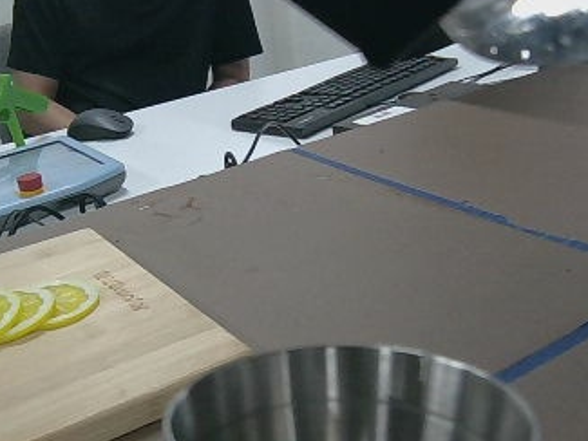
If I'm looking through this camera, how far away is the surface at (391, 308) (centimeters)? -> Around 49 centimeters
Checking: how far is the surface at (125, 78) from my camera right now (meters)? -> Around 1.69 meters
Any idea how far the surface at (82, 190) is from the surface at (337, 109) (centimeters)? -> Around 42 centimeters
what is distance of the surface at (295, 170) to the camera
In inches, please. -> Around 29 inches
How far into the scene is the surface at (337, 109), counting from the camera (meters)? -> Around 1.25 meters
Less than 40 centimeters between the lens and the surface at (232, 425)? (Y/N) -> Y
